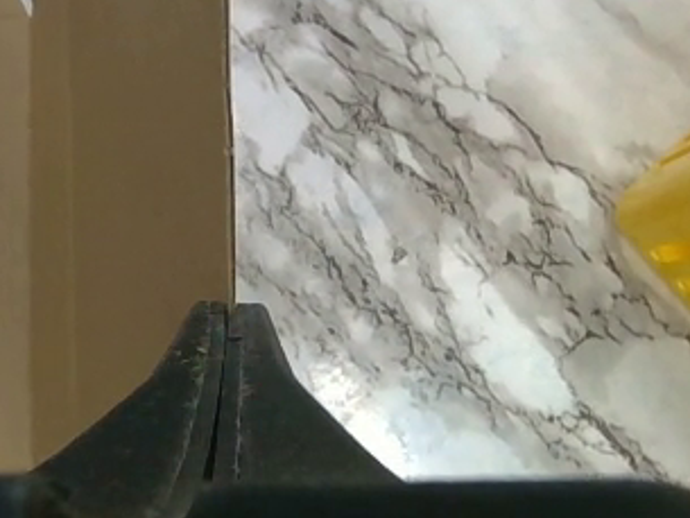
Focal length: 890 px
distance camera to the surface at (623, 387) (mm): 348
measured distance the surface at (392, 410) to the surface at (516, 191) (mm): 96
depth of the surface at (408, 433) (mm): 332
the surface at (446, 145) camera range (mm): 343
camera-to-surface at (516, 191) distance (mm): 347
